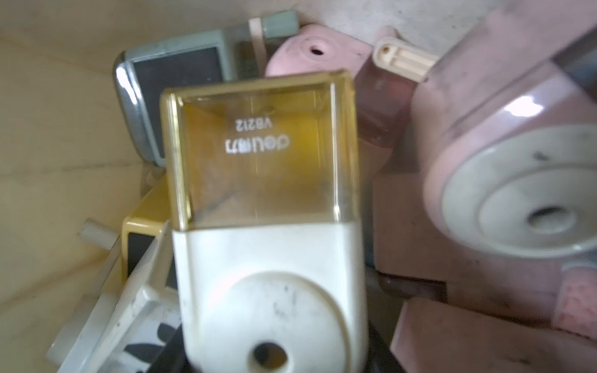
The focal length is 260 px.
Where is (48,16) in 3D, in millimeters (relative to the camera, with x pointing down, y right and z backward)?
(-63, -100, -90)

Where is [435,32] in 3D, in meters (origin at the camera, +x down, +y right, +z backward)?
(-0.060, 0.056, -0.112)

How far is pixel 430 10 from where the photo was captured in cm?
10.6

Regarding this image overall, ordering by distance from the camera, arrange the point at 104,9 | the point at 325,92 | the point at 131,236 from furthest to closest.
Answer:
the point at 131,236 → the point at 104,9 → the point at 325,92

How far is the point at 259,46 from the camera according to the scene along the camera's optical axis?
0.12 metres

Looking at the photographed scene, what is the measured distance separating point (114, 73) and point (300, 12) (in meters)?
0.09

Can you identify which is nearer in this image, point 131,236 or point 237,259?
point 237,259

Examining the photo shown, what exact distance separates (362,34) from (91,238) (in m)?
0.18

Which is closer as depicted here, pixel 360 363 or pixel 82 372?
pixel 360 363

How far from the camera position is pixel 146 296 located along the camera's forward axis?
3.51 inches

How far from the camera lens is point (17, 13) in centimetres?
8.2

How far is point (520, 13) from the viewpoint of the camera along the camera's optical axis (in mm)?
82

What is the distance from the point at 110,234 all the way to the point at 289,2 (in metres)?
0.16

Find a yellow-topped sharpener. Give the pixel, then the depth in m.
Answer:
(264, 218), 0.061 m

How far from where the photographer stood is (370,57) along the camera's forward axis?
11.8 centimetres

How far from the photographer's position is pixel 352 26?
0.402ft

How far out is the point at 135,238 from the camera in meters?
0.15
